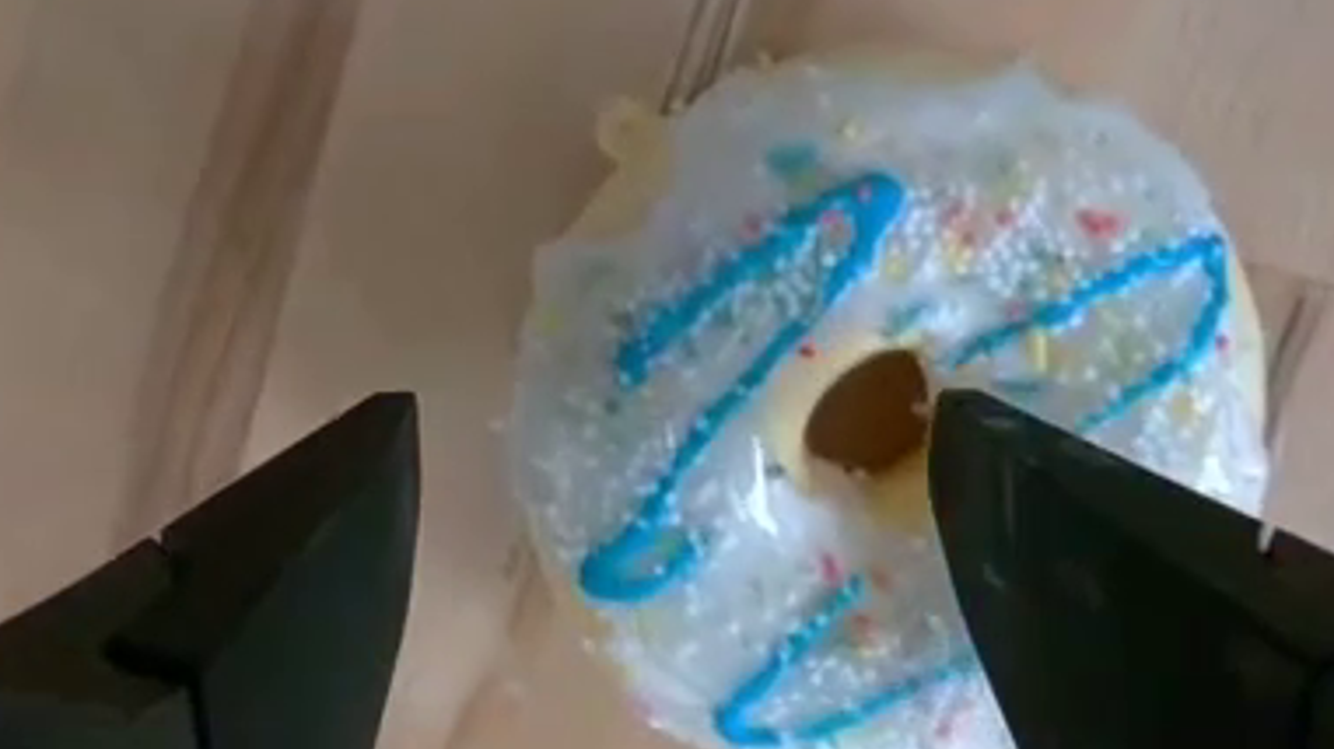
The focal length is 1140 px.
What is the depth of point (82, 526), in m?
0.146
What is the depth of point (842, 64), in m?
0.115
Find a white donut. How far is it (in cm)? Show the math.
Location: (863, 218)
Endpoints: (512, 421), (1262, 421)
Size in pixels = 1262 - 512 = 750 px
Actual size ~ 7.6 cm
Depth = focal length * actual size / size in pixels = 1140 * 7.6 / 750 = 11.6 cm
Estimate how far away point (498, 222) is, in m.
0.139
